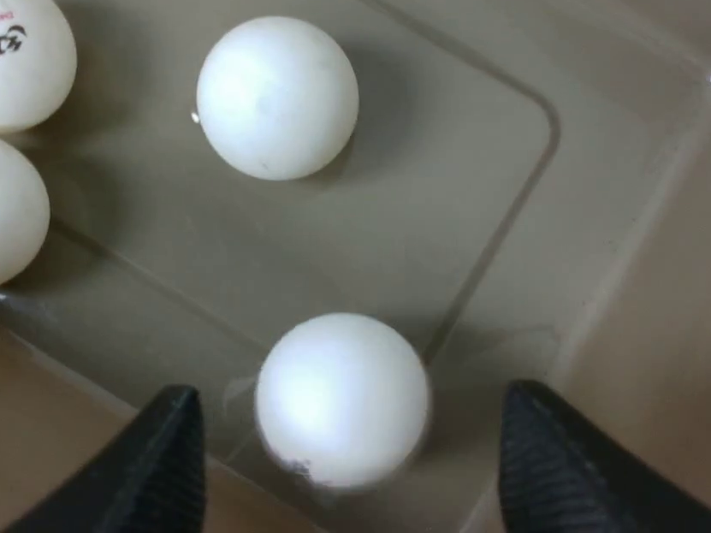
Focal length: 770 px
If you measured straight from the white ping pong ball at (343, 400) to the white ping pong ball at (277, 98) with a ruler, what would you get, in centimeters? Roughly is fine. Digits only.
7

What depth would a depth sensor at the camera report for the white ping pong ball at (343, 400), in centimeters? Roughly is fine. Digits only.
17

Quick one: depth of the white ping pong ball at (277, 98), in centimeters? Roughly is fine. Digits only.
18

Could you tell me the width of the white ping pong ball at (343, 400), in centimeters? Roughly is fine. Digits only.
4

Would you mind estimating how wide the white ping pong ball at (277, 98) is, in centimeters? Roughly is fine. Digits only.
4

